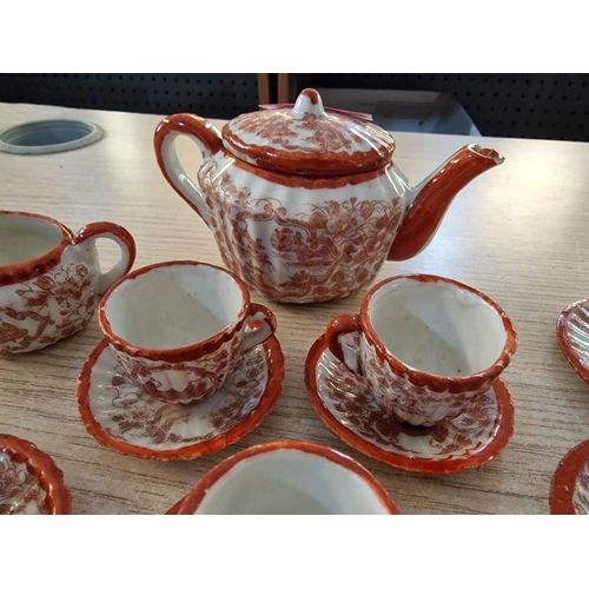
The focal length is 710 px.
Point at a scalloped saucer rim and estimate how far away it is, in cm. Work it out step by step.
Location: (390, 451)
Edge pixels: (310, 399), (503, 449)
Size in the image = √((503 − 310)² + (449 − 399)²) = 199 px
Physical size ≈ 8.5 cm
Distance = focal length × physical size ÷ size in the image = 710 × 8.5 ÷ 199 = 30.3 cm
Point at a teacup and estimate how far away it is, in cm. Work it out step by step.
Location: (288, 483)
Edge pixels: (167, 511), (379, 483)
Size in the image = √((379 − 167)² + (511 − 483)²) = 214 px
Physical size ≈ 7.5 cm
Distance = focal length × physical size ÷ size in the image = 710 × 7.5 ÷ 214 = 24.9 cm
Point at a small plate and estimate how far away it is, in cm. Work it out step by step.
Location: (178, 421)
Edge pixels: (81, 416), (277, 397)
Size in the image = √((277 − 81)² + (416 − 397)²) = 197 px
Physical size ≈ 8.7 cm
Distance = focal length × physical size ÷ size in the image = 710 × 8.7 ÷ 197 = 31.4 cm
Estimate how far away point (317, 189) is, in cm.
33.5
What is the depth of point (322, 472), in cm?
24.9
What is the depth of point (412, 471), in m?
0.295
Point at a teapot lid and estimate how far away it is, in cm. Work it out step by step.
Location: (308, 139)
Edge pixels: (223, 132), (394, 146)
Size in the image = √((394 − 223)² + (146 − 132)²) = 172 px
Physical size ≈ 8.3 cm
Distance = focal length × physical size ÷ size in the image = 710 × 8.3 ÷ 172 = 34.3 cm
